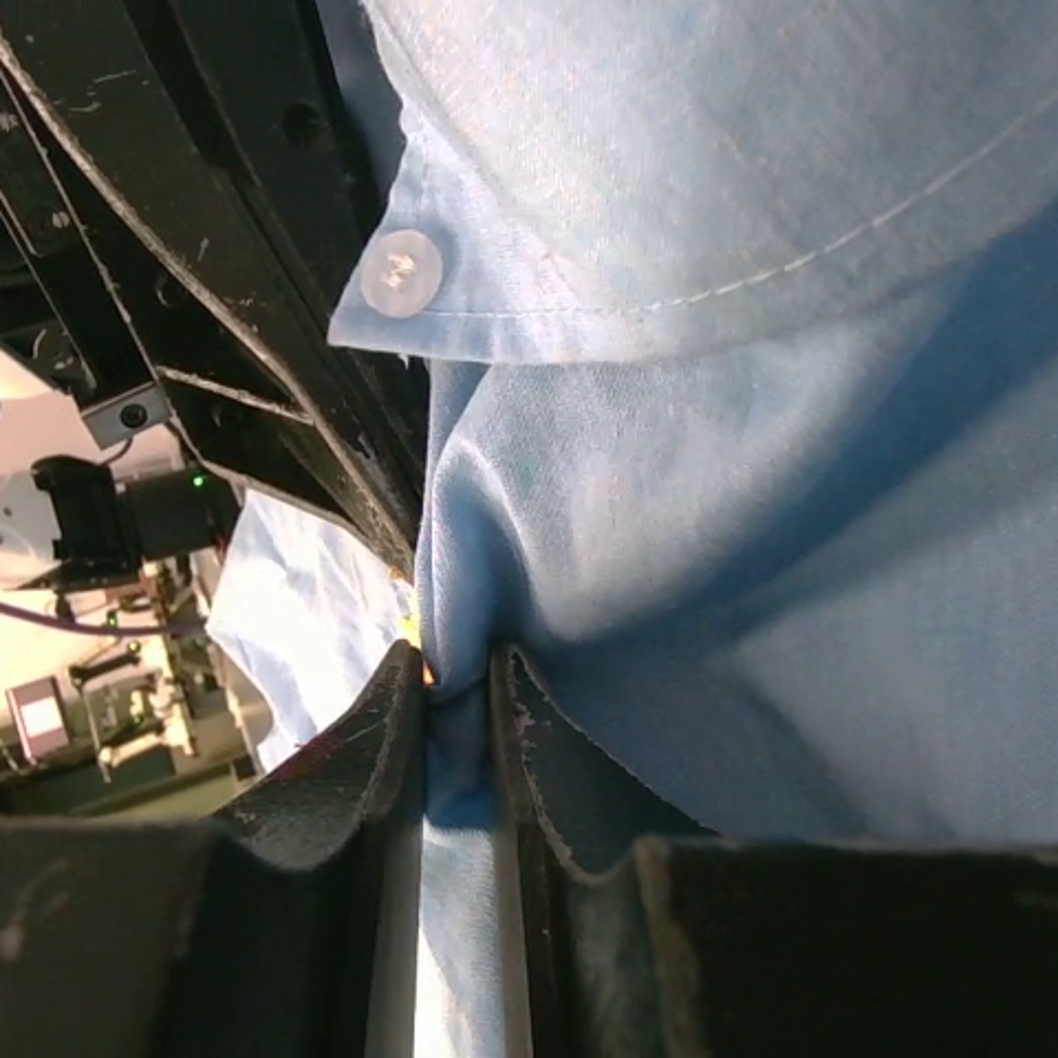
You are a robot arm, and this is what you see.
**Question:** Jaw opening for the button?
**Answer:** Roughly 12 millimeters.

